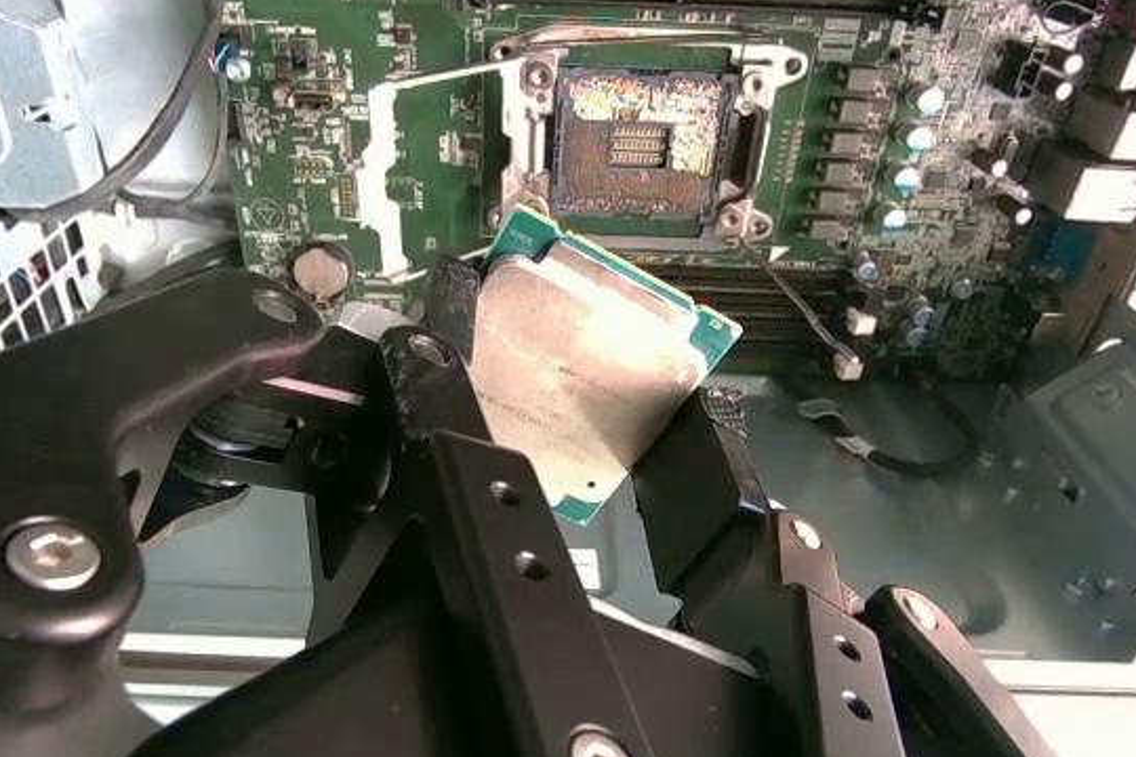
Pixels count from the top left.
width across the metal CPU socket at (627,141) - 2.3 inches
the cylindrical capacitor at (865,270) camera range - 12.0 inches
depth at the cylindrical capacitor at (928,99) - 10.6 inches
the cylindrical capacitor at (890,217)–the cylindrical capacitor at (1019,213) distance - 1.7 inches
